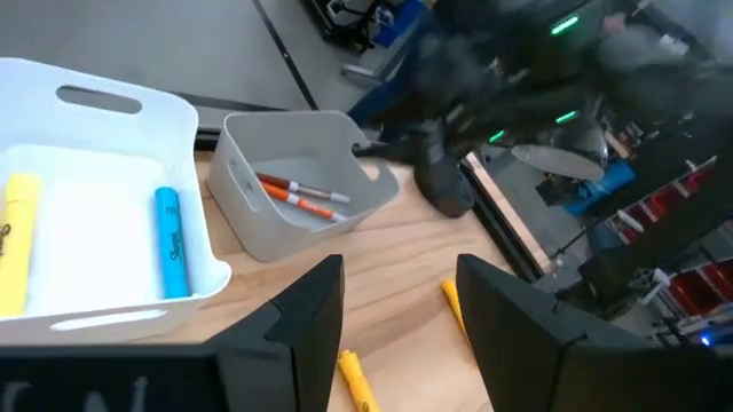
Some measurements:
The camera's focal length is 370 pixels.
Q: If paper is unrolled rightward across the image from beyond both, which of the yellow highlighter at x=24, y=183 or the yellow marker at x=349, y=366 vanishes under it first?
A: the yellow highlighter
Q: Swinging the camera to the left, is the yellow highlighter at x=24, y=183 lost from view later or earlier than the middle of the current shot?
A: later
